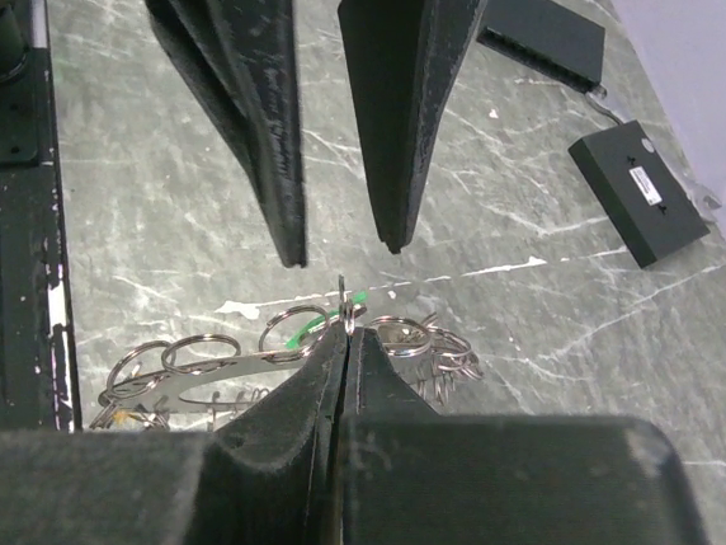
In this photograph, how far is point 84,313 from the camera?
0.41 meters

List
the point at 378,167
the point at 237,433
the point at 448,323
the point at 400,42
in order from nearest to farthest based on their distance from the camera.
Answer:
the point at 237,433 → the point at 400,42 → the point at 378,167 → the point at 448,323

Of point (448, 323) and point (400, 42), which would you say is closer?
point (400, 42)

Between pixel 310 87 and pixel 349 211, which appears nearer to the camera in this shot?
pixel 349 211

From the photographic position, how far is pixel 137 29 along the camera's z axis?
516 mm

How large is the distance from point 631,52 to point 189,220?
2.061ft

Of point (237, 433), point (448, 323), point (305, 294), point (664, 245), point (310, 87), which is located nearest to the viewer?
point (237, 433)

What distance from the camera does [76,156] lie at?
1.492 ft

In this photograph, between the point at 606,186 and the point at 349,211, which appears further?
the point at 606,186

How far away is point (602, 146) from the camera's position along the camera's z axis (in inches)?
24.11

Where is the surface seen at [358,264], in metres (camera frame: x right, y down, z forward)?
(-0.004, -0.007, 0.495)

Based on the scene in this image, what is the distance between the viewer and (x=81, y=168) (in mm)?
452

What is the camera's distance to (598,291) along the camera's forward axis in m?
0.57

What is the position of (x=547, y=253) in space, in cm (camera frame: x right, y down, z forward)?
(19.1, -2.0, 56.5)

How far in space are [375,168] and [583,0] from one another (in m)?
0.74

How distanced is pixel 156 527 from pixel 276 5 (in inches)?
3.91

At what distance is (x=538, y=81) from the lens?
0.66 m

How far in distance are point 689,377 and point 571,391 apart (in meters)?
0.15

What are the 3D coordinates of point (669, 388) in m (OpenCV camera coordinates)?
(0.311, 0.117, 0.548)

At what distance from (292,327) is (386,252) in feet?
0.37

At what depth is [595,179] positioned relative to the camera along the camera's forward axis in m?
0.61

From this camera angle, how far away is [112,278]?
428 mm

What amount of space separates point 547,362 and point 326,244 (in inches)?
9.28
